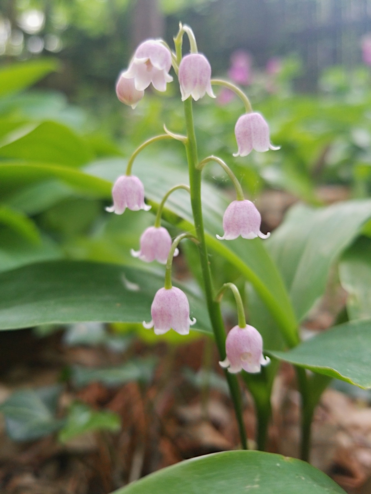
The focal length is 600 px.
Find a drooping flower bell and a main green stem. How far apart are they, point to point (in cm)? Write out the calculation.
Drooping flower bell: at (242, 221), depth ≈ 10.0 cm
Main green stem: at (206, 266), depth ≈ 10.8 cm
Gap in the image plane ≈ 1.0 cm
Depth gap = 10.8 - 10.0 = 0.8 cm
Total distance = sqrt(gap in the image plane^2 + depth gap^2) = sqrt(1.0^2 + 0.8^2) = 1.3 cm
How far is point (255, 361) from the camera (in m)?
0.102
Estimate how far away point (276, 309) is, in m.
0.126
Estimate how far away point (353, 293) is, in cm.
14.2
